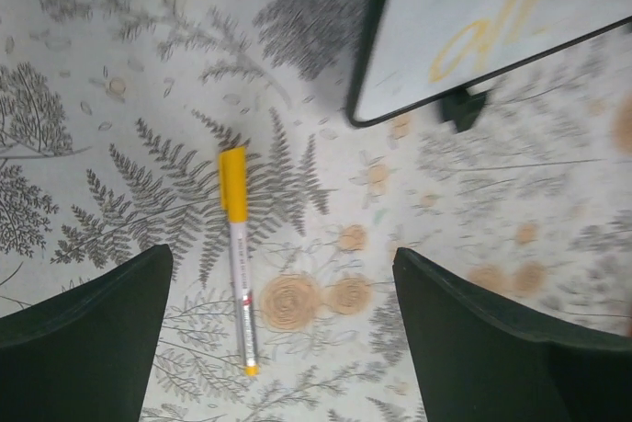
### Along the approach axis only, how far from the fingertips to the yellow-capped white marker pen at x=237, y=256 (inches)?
Roughly 1.6 in.

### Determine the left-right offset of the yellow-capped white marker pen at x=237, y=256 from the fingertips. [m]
Roughly 0.028 m left for the yellow-capped white marker pen at x=237, y=256.

